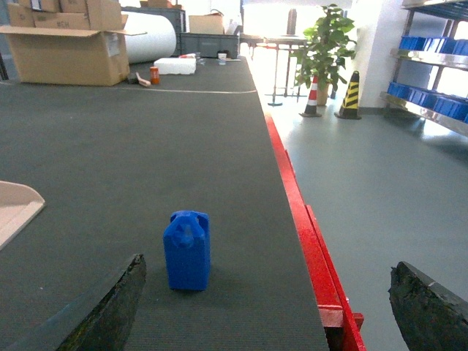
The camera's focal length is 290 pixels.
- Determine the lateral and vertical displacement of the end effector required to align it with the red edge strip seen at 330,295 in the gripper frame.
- 0.102 m to the right / 0.234 m down
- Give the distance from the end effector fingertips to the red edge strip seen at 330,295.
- 0.305 m
